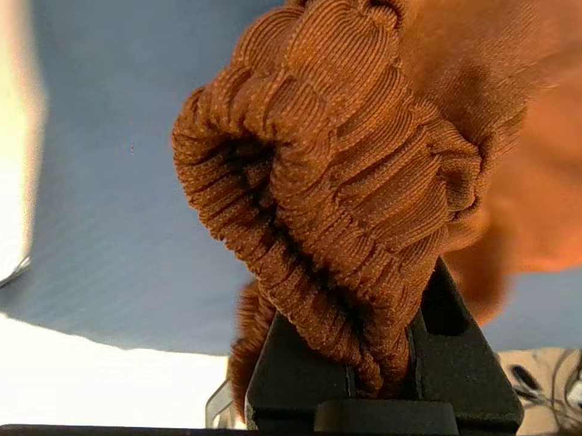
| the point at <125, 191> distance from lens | 9 in |
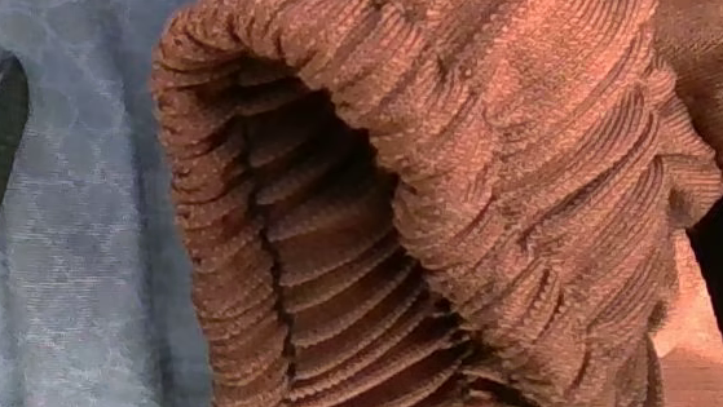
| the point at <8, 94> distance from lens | 4 in |
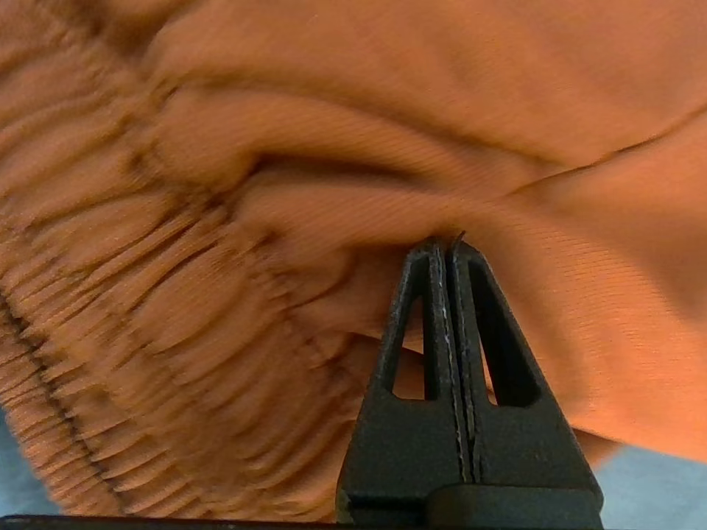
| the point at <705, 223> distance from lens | 8 in |
